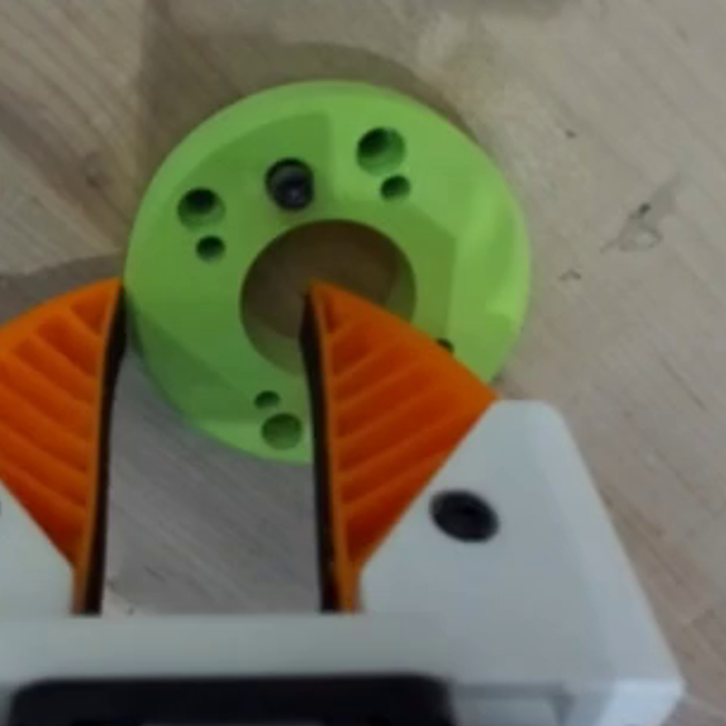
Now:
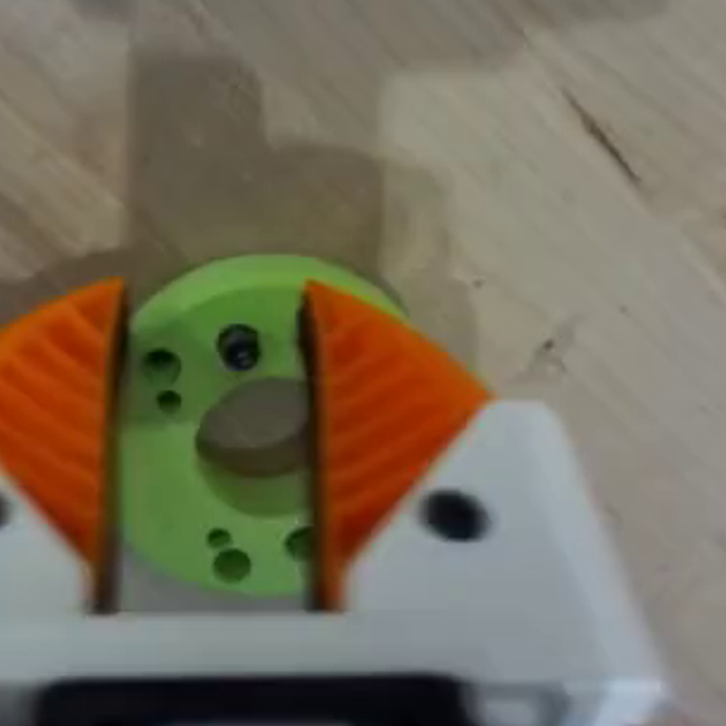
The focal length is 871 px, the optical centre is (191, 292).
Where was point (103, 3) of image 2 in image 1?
out of view
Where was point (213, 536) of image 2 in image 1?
[260, 399]
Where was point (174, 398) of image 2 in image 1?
[217, 245]
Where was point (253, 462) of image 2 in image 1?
hidden
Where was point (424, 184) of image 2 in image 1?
[518, 11]
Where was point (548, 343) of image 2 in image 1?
[643, 208]
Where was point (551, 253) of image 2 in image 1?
[656, 100]
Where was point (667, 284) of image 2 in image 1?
out of view
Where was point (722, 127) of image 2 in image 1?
out of view
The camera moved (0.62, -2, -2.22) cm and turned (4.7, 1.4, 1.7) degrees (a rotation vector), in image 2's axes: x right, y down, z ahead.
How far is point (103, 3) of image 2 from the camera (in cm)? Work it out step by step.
Match in image 1: out of view, so can't triangulate
Depth by eye ~ 19.7 cm
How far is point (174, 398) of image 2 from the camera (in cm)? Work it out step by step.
Match in image 1: (217, 245)
Lens distortion: small
Corrected for the turn = (217, 245) rotated by (-4.7, -1.4, -1.7) degrees = (195, 316)
Disparity in y = 316 - 398 = -82 px
Pixels from centre = 316 - 292 = 24 px
Depth = (focal length * move down - pixels from centre * move ahead) / disparity = (871 * (-2) - 24 * (-2.22)) / (-82) = (-1742 - (-53.28)) / (-82) = -1688.72 / (-82) = 20.6 cm
